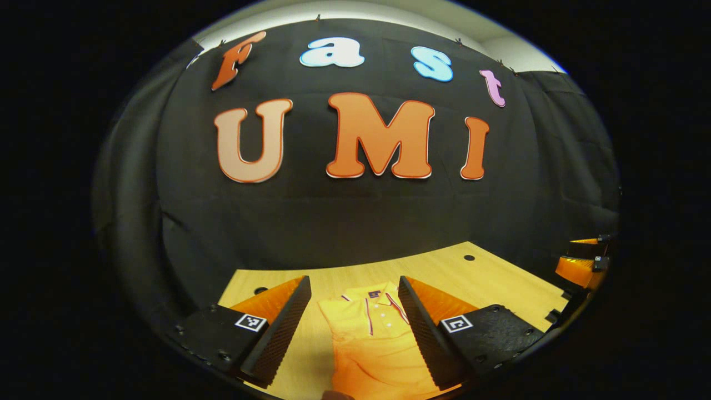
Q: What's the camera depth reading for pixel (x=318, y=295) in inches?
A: ~19.8 inches
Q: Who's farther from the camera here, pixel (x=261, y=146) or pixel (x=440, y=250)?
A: pixel (x=440, y=250)
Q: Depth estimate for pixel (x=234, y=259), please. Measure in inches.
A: ~22.1 inches
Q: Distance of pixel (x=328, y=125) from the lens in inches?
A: ~20.4 inches
